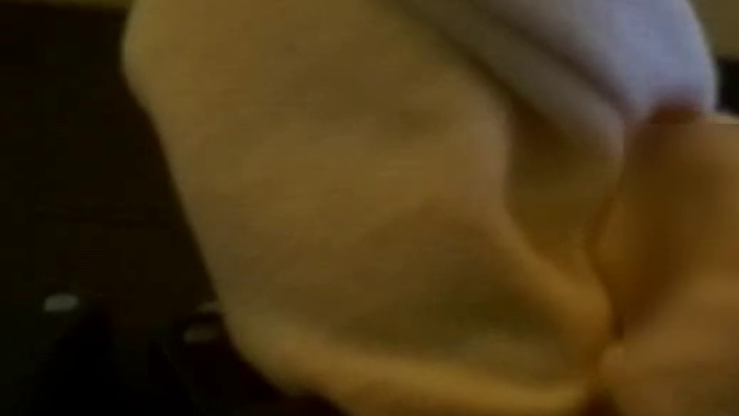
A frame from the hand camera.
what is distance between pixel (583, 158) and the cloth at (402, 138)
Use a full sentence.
Measured in 3D, the distance from pixel (583, 158) to the cloth at (402, 138) is 1.9 cm.

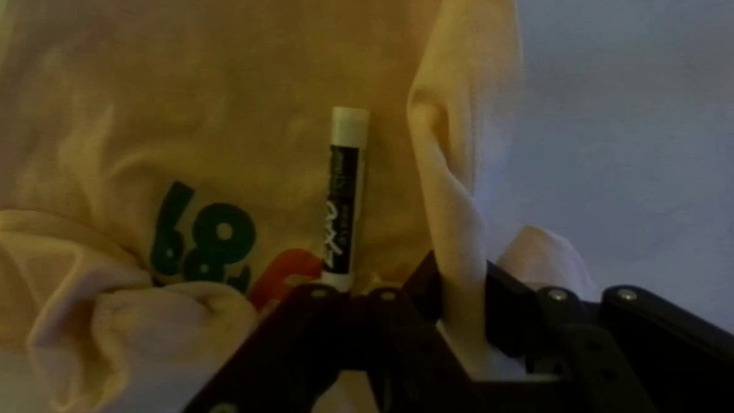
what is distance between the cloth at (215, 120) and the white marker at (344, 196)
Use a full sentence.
Measured in 3D, the distance from the cloth at (215, 120) to the white marker at (344, 196) is 7.7 cm.

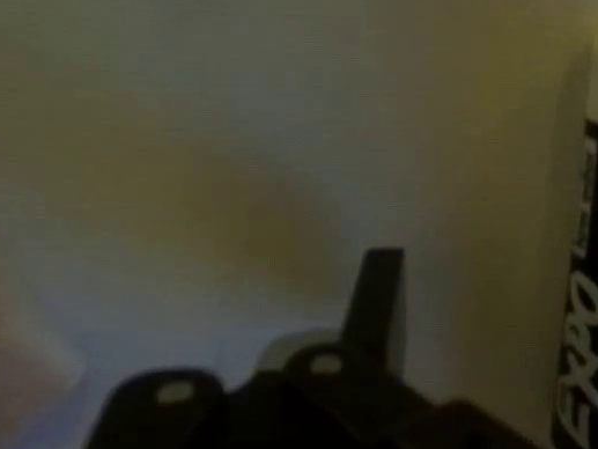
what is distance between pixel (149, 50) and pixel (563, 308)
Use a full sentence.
Measured in 3D, the distance from pixel (149, 50) to pixel (563, 308) is 9.5 cm.

